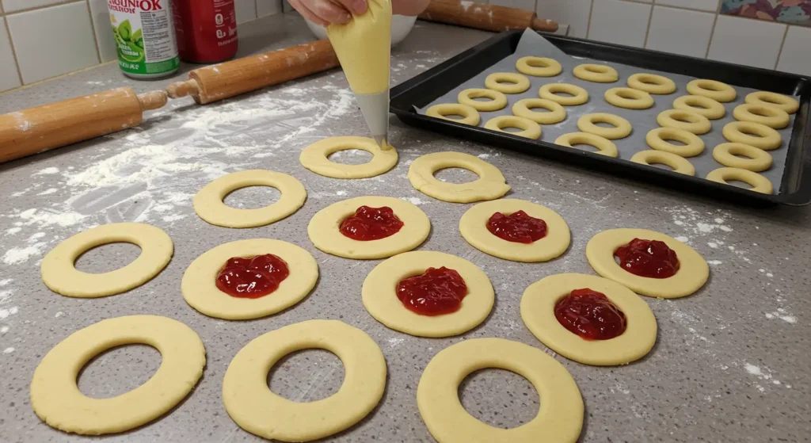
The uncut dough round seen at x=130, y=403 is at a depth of thirty-eight centimetres.
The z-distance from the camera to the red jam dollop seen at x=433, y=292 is forty-four centimetres.
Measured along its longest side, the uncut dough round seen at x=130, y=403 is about nine centimetres.
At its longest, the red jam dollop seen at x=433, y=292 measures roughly four centimetres.
